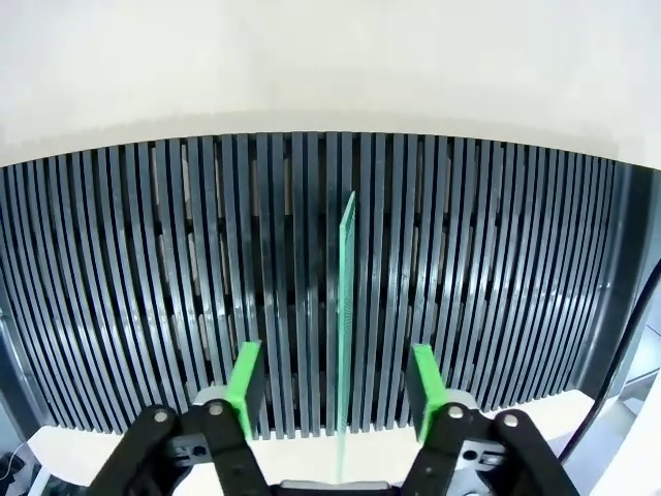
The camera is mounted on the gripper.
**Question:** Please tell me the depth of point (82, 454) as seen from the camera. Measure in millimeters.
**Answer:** 224 mm, roughly.

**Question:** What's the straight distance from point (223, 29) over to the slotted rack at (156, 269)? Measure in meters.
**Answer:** Around 0.13 m, point to point.

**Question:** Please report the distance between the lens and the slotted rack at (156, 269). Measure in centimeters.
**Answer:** It's roughly 17 cm from the lens.

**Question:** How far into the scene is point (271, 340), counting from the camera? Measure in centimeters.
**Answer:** Approximately 19 cm.

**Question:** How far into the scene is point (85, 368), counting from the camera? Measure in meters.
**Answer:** Maybe 0.18 m.

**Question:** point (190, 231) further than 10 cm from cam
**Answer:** Yes.

